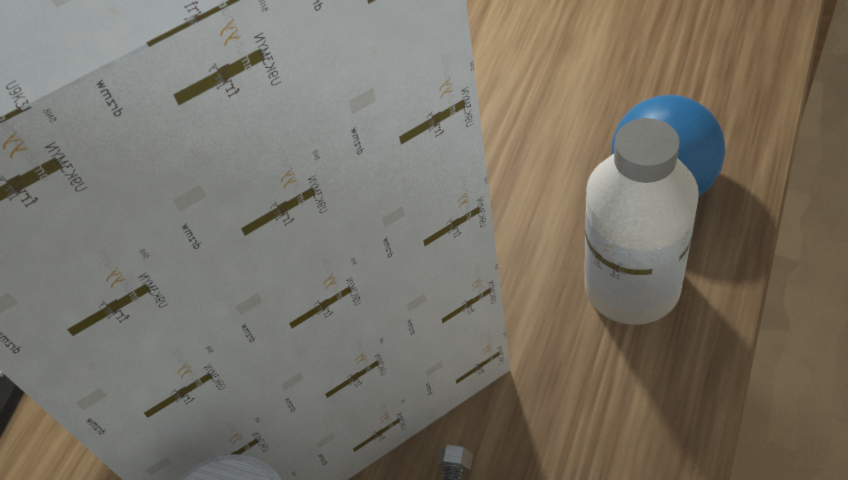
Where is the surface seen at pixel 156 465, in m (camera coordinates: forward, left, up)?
(0.372, 0.111, -0.093)

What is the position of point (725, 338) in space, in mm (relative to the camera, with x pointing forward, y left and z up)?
(503, -169, -55)

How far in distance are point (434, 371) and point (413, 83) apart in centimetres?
19.3

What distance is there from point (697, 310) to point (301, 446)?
0.239 metres

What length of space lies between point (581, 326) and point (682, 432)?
0.082 meters

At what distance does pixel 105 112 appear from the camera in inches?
9.66

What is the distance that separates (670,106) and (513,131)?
124 mm

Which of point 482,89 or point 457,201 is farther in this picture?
point 482,89

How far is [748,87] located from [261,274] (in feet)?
1.348

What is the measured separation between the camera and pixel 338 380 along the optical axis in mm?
409

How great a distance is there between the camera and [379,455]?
0.486 m

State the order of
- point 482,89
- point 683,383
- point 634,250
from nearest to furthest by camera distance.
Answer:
point 634,250 < point 683,383 < point 482,89

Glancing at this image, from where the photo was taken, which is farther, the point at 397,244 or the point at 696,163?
the point at 696,163

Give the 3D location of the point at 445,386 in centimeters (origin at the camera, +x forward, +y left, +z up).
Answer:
(47.5, -1.1, -7.8)

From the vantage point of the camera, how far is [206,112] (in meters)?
0.265

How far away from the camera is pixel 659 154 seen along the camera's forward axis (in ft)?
1.389

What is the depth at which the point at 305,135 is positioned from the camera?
0.294 m

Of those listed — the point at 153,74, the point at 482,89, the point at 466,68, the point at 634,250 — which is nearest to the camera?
the point at 153,74

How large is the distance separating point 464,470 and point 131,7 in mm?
308

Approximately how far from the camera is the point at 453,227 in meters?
0.379

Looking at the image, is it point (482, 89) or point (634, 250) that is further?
point (482, 89)

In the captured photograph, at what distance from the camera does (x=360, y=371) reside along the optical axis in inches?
16.34

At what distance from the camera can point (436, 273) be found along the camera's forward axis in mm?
396
